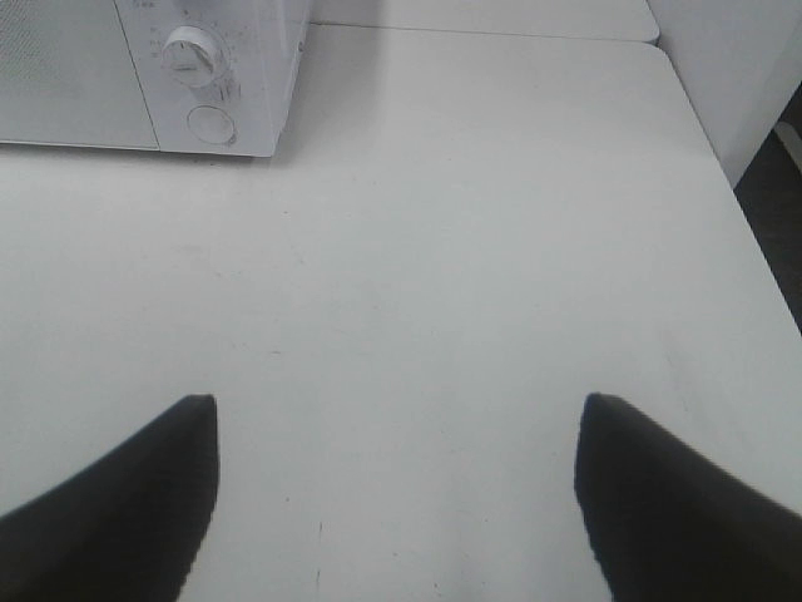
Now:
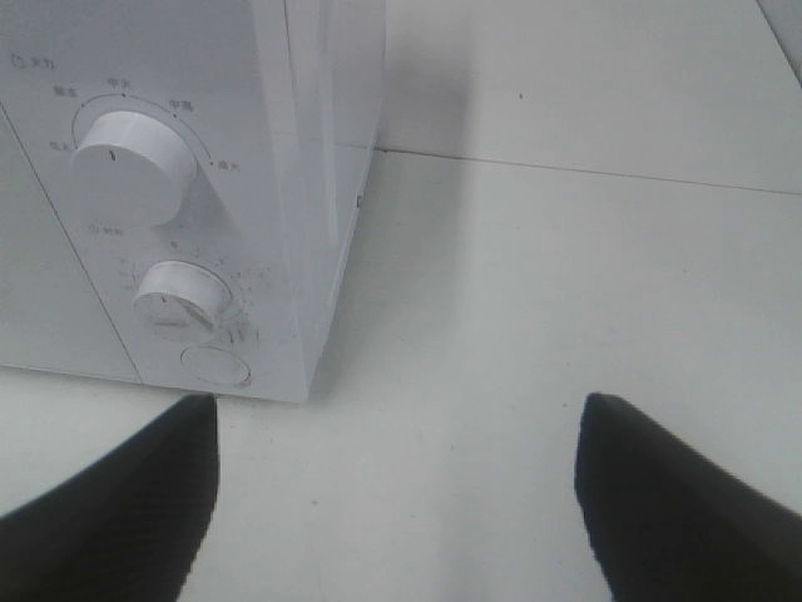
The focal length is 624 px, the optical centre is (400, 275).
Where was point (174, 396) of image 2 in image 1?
[181, 167]
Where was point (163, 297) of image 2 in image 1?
[182, 44]
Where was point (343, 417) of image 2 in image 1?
[301, 174]
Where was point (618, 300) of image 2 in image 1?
[491, 105]
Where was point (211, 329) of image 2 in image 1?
[211, 73]
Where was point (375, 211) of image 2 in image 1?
[314, 60]
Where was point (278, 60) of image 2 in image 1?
out of view
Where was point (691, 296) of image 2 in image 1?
[542, 101]
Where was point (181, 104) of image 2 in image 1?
out of view
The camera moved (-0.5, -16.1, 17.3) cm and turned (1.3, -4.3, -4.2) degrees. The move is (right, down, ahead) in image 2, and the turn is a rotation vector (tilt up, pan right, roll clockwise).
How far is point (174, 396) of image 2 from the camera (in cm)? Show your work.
Same point in image 1: (181, 167)
Lens distortion: small
Corrected for the turn = (181, 167) rotated by (-1.3, 4.3, 4.2) degrees = (241, 170)
Shift in y = 170 − 396 = -226 px
Pixels from centre = 170 − 275 = -105 px
Depth = (focal length × move down − pixels from centre × move ahead) / shift = (624 × (-16.1) − (-105) × 17.3) / (-226) = (-10046.4 − (-1816.5)) / (-226) = -8229.9 / (-226) = 36.4 cm
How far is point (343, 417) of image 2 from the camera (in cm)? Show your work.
Same point in image 1: (301, 174)
Lens distortion: small
Corrected for the turn = (301, 174) rotated by (-1.3, 4.3, 4.2) degrees = (356, 184)
Shift in y = 184 − 417 = -233 px
Pixels from centre = 184 − 275 = -91 px
Depth = (focal length × move down − pixels from centre × move ahead) / shift = (624 × (-16.1) − (-91) × 17.3) / (-233) = (-10046.4 − (-1574.3)) / (-233) = -8472.1 / (-233) = 36.4 cm
